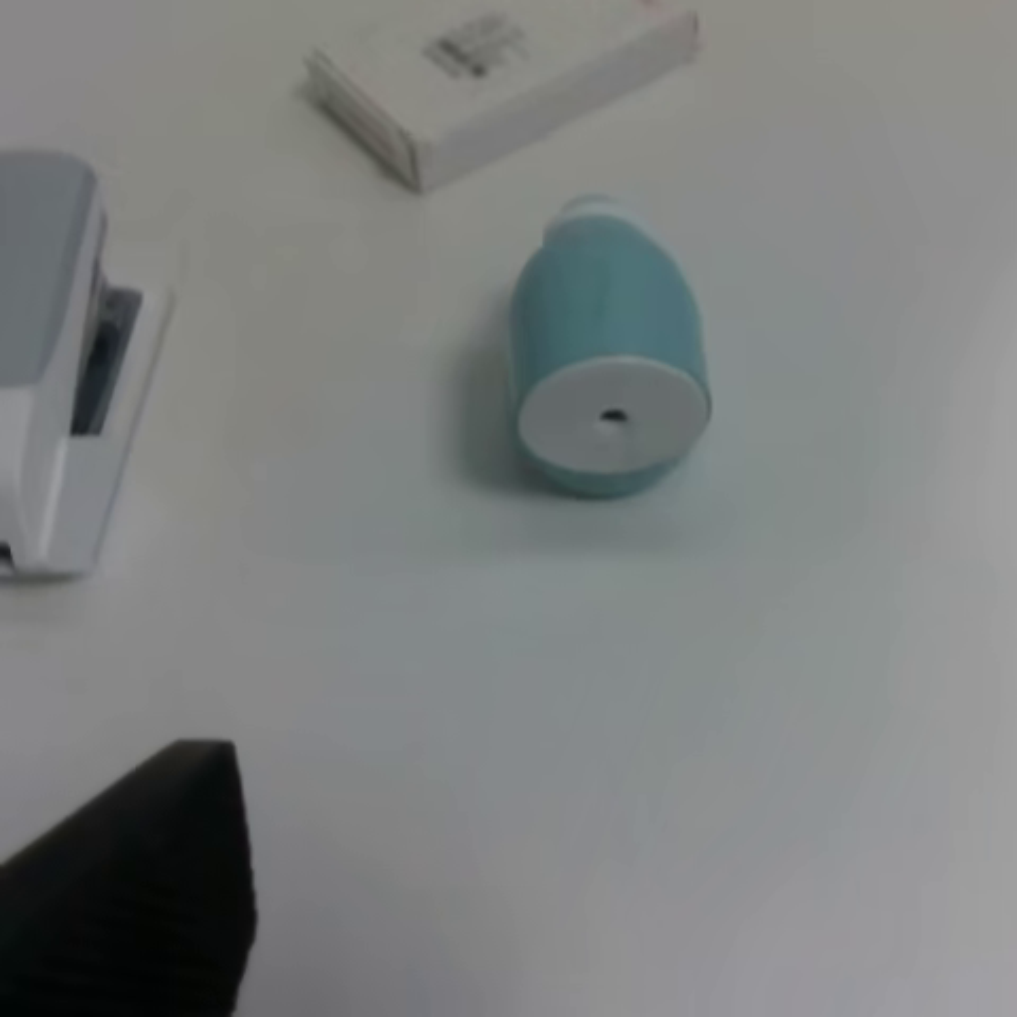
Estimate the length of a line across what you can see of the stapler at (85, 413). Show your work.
Physical span ~ 12.8 cm
Opposite edges: (85, 164), (85, 573)
Apparent span = 573 - 164 = 409 px
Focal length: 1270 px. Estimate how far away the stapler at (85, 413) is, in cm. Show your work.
Distance = focal length * physical span / apparent span = 1270 * 12.8 / 409 = 39.7 cm
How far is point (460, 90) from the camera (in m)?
0.522
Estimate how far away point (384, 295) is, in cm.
49.7
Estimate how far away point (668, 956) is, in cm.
35.2
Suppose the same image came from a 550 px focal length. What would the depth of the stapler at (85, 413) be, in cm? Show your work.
Distance = focal length * physical span / apparent span = 550 * 12.8 / 409 = 17.2 cm
